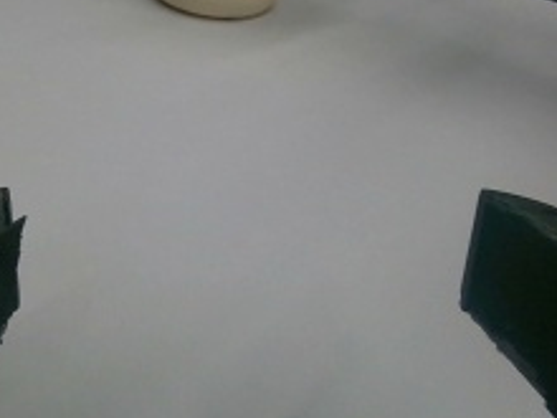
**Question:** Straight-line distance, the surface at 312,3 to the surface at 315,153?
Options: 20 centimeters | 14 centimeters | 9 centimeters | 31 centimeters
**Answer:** 20 centimeters

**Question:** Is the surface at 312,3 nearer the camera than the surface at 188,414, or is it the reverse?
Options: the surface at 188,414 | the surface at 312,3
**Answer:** the surface at 188,414

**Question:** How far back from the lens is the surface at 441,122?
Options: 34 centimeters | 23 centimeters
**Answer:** 34 centimeters

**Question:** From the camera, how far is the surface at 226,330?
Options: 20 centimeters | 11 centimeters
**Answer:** 20 centimeters

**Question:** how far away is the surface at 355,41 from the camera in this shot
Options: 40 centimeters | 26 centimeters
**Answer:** 40 centimeters

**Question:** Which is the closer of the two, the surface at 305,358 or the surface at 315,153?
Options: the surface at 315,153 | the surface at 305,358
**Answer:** the surface at 305,358

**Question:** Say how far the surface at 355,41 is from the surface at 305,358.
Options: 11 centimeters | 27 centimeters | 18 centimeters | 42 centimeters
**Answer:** 27 centimeters

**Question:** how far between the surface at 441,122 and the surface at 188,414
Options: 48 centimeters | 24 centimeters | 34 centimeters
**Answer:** 24 centimeters

